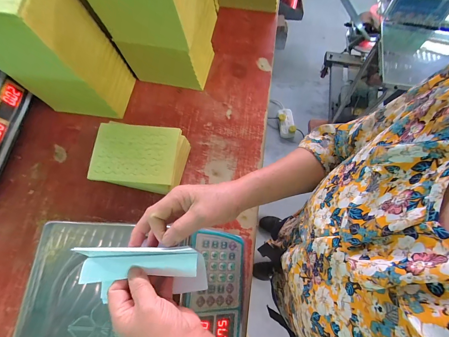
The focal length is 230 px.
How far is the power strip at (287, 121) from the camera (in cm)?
150.7
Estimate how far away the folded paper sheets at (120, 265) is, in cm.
29.7
